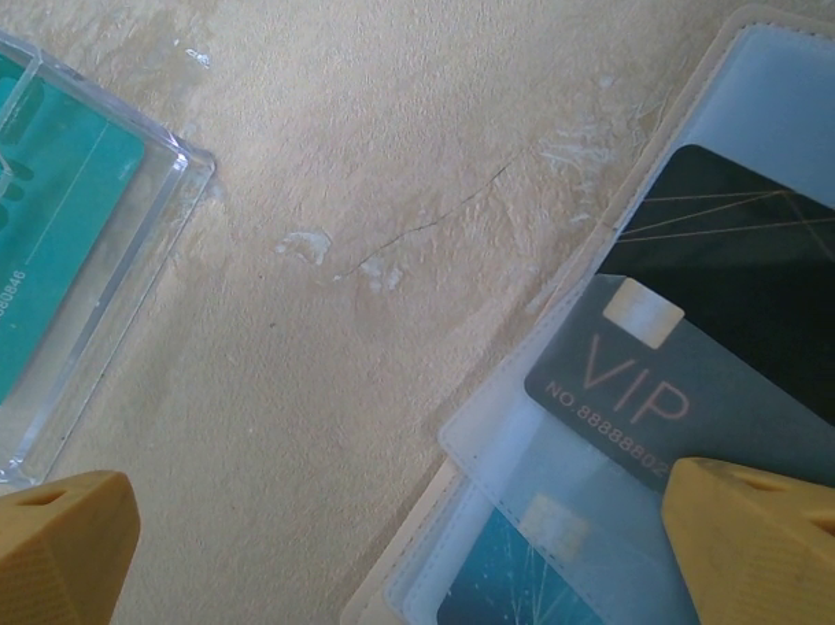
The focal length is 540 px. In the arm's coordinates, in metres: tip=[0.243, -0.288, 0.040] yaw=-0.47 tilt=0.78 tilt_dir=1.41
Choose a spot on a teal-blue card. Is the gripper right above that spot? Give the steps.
Teal-blue card: pixel (71, 159)
Going straight down, the gripper lands at: (427, 480)
Gap right in the picture ≈ -0.093 m
Gap up in the picture ≈ 0.082 m
Picture right, in the arm's axes = (cos(yaw), sin(yaw)) = (cos(-0.47), sin(-0.47)) = (0.892, -0.453)
Picture up, in the arm's axes = (-sin(yaw), cos(yaw)) = (0.453, 0.892)
Move = gap right × picture right + gap up × picture up = -0.093 × (0.892, -0.453) + 0.082 × (0.453, 0.892) = (-0.046, 0.115) m
Target = tip + move = (0.243, -0.288) + (-0.046, 0.115) = (0.197, -0.173) m
Distance to move = √((-0.046)² + 0.115²) = 0.124 m
Lined up (within 0.02 m)? 0.124 ≥ 0.02, so no
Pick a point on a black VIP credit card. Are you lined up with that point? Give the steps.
Black VIP credit card: pixel (699, 354)
Going straight down, the gripper lands at: (427, 480)
Gap right in the picture ≈ 0.056 m
Gap up in the picture ≈ 0.025 m
Picture right, in the arm's axes = (cos(yaw), sin(yaw)) = (cos(-0.47), sin(-0.47)) = (0.892, -0.453)
Picture up, in the arm's axes = (-sin(yaw), cos(yaw)) = (0.453, 0.892)
Move = gap right × picture right + gap up × picture up = 0.056 × (0.892, -0.453) + 0.025 × (0.453, 0.892) = (0.061, -0.003) m
Target = tip + move = (0.243, -0.288) + (0.061, -0.003) = (0.304, -0.291) m
Distance to move = √(0.061² + (-0.003)²) = 0.061 m
Lined up (within 0.02 m)? 0.061 ≥ 0.02, so no
